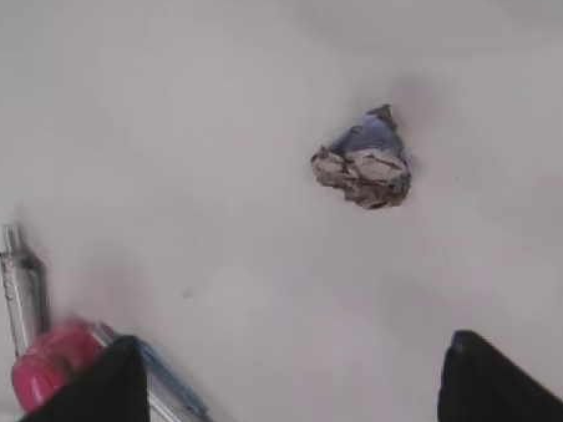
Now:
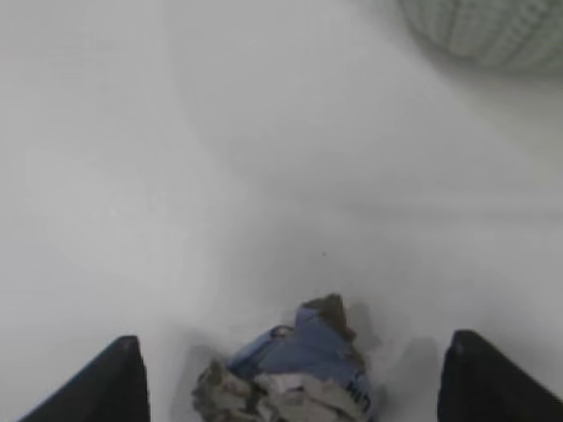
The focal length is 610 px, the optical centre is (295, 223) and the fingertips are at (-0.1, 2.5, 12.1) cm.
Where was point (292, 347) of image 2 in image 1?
[363, 137]
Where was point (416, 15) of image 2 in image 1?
out of view
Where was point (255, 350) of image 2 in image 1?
[343, 140]
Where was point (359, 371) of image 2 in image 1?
[400, 148]
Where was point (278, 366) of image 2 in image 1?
[357, 147]
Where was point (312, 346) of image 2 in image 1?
[373, 135]
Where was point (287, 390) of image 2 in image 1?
[363, 157]
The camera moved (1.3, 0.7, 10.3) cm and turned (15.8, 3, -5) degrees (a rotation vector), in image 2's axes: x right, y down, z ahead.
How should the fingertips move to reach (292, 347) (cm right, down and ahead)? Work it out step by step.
Same point in image 1: (363, 137)
Lens distortion: small, but the shift is too small to rely on once the turn is undone
Estimated depth ≈ 11.9 cm
Right of the camera = (x - centre x) · depth / focal length = (292 - 295) · 11.9 / 610 = -0.1 cm
Down from the camera = (y - centre y) · depth / focal length = (347 - 223) · 11.9 / 610 = 2.4 cm
Offset = (right, down, depth) - fingertips = (-0.1, 2.4, 11.9) - (-0.1, 2.5, 12.1) = (0.0, -0.1, -0.2) cm
Would the fingertips close on that exact spot? yes
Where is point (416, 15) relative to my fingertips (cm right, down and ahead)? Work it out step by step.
Same point in image 1: out of view, so can't triangulate
Estimated depth ≈ 11.4 cm
Right of the camera = (x - centre x) · depth / focal length = (416 - 295) · 11.4 / 610 = 2.3 cm
Down from the camera = (y - centre y) · depth / focal length = (15 - 223) · 11.4 / 610 = -3.9 cm
Offset = (right, down, depth) - fingertips = (2.3, -3.9, 11.4) - (-0.1, 2.5, 12.1) = (2.4, -6.4, -0.7) cm
Would the fingertips close on that exact spot? no
